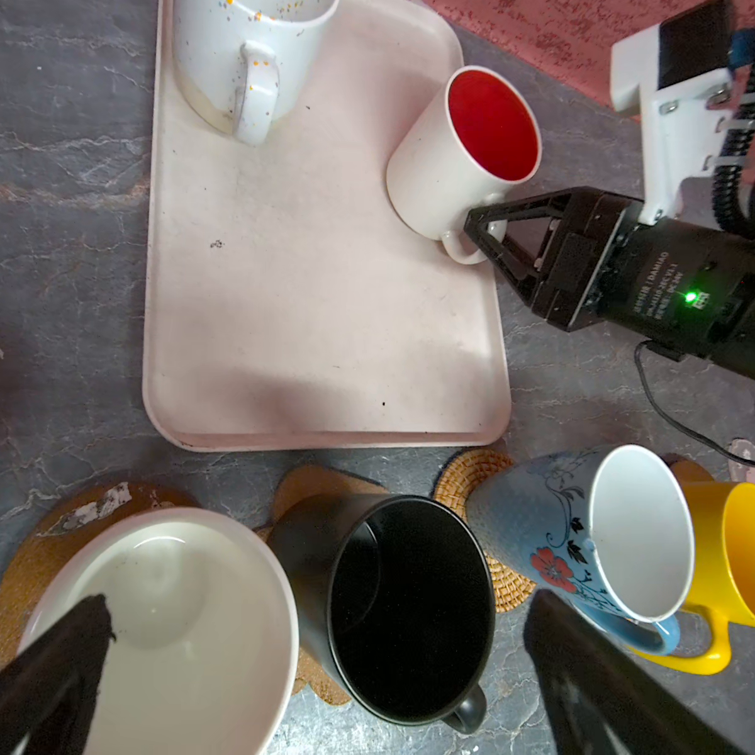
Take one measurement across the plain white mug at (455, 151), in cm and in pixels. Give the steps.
True span ≈ 8.1 cm
Opposite edges: (415, 123), (508, 190)
Apparent span = sqrt((508 - 415)^2 + (190 - 123)^2) = 115 px
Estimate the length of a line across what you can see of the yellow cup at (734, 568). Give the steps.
True span ≈ 11.4 cm
Opposite edges: (713, 673), (752, 484)
Apparent span = sqrt((752 - 713)^2 + (673 - 484)^2) = 193 px
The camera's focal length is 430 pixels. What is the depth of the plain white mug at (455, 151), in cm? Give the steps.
Distance from the camera = focal length * true span / apparent span = 430 * 8.1 / 115 = 30.3 cm
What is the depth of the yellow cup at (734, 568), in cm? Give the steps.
Distance from the camera = focal length * true span / apparent span = 430 * 11.4 / 193 = 25.4 cm
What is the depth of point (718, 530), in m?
0.255
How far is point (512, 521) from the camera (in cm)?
25.7
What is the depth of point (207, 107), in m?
0.277
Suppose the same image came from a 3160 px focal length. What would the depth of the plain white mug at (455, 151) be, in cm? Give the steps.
Distance from the camera = focal length * true span / apparent span = 3160 * 8.1 / 115 = 222.6 cm
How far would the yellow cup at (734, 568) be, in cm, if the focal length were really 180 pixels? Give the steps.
Distance from the camera = focal length * true span / apparent span = 180 * 11.4 / 193 = 10.6 cm
